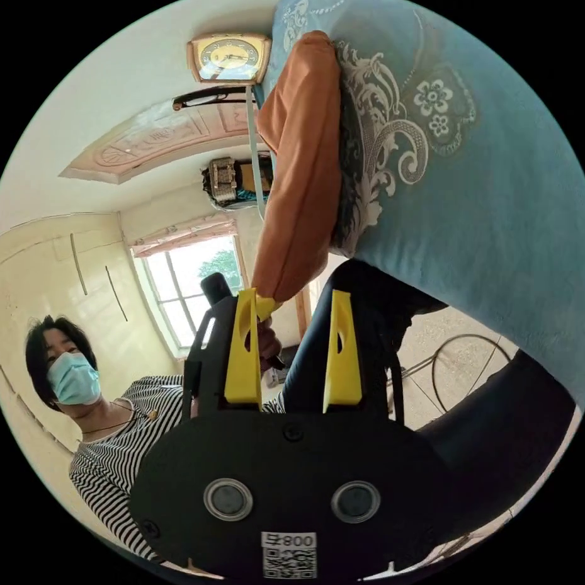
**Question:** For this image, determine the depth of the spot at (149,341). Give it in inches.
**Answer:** 131.5 in.

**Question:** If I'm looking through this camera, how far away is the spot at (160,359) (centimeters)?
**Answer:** 358.4 cm.

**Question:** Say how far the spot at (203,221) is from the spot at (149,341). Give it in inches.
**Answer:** 121.0 in.

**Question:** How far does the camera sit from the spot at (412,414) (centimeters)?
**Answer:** 91.8 cm.

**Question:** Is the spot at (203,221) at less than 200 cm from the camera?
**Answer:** No.

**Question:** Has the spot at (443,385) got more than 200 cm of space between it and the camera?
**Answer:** No.

